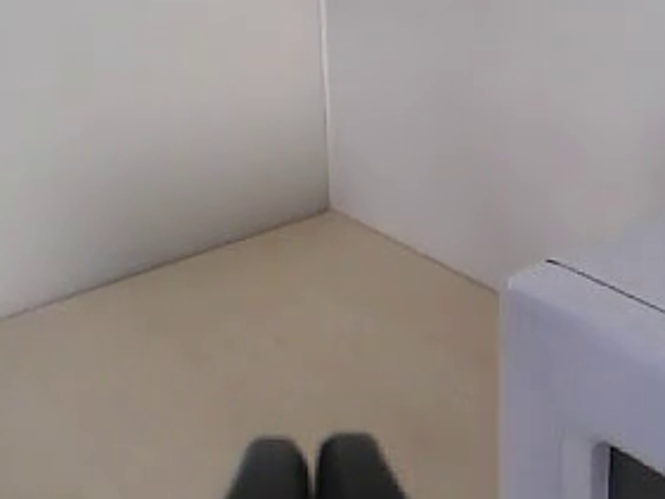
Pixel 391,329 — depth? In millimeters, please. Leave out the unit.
1008
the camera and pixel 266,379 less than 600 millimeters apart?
Nope
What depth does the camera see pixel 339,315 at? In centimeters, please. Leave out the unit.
103.5
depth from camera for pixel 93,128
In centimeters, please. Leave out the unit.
105.7
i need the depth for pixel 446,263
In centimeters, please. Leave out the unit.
111.7
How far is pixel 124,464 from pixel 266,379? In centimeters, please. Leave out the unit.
14.5
